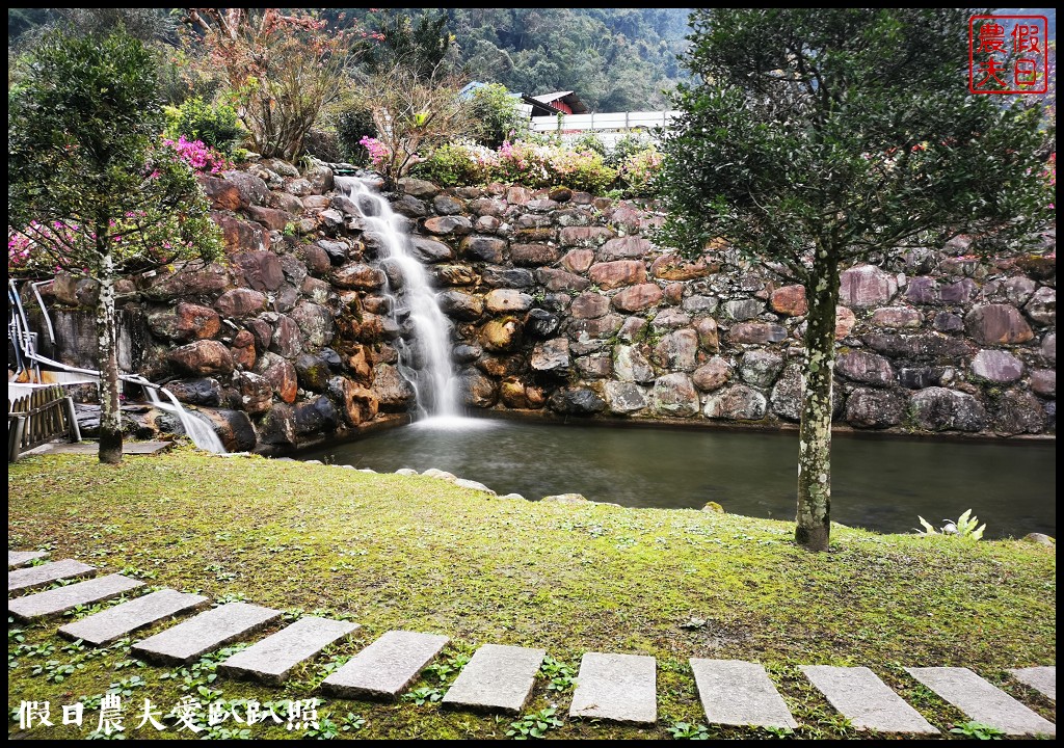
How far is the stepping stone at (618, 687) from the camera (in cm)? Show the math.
Opposite edges: (574, 690), (656, 690)
Real span ≈ 32.3 cm
Span in the image = 656 − 574 = 82 px
Focal length ≈ 610 px
Depth = focal length × real span ÷ span in the image = 610 × 32.3 ÷ 82 = 240.3 cm
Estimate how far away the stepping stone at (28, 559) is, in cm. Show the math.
Opposite edges: (8, 553), (48, 553)
Real span ≈ 23.6 cm
Span in the image = 48 − 8 = 40 px
Depth = focal length × real span ÷ span in the image = 610 × 23.6 ÷ 40 = 359.9 cm
